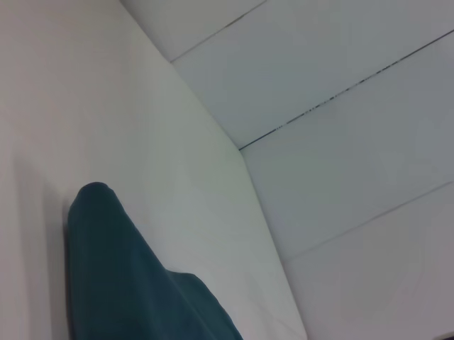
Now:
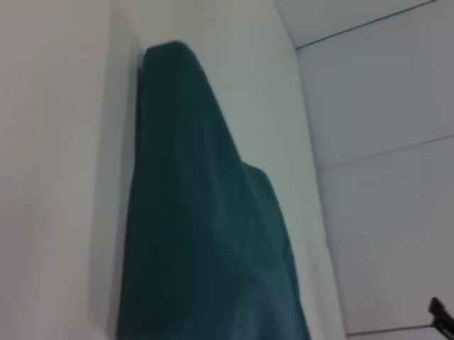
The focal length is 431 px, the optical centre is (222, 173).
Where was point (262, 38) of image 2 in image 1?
[203, 153]
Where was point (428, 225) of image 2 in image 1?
[399, 300]
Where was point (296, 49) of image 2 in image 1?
[239, 149]
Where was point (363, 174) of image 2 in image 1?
[327, 259]
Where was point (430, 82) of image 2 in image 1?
[365, 161]
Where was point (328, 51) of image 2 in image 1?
[269, 147]
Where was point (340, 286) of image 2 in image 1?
out of view
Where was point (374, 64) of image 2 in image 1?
[312, 152]
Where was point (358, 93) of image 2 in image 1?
[304, 182]
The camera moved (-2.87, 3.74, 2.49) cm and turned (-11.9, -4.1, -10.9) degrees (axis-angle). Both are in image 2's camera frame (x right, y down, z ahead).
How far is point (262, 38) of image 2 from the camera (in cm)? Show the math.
In image 1: (203, 153)
Lens distortion: small
Without the rotation = (203, 153) rotated by (11.9, 4.1, 10.9) degrees = (247, 61)
Parallax in y = 61 - 38 = 23 px
Pixels from centre = 61 - 173 = -112 px
Depth = (focal length * move down - pixels from centre * move ahead) / parallax = (431 * 3.74 - (-112) * 2.49) / 23 = (1611.94 - (-278.88)) / 23 = 1890.82 / 23 = 82.2 cm
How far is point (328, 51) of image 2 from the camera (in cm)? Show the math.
In image 1: (269, 147)
Lens distortion: small
Without the rotation = (269, 147) rotated by (11.9, 4.1, 10.9) degrees = (316, 67)
Parallax in y = 67 - 51 = 16 px
Pixels from centre = 67 - 173 = -106 px
Depth = (focal length * move down - pixels from centre * move ahead) / parallax = (431 * 3.74 - (-106) * 2.49) / 16 = (1611.94 - (-263.94)) / 16 = 1875.88 / 16 = 117.2 cm
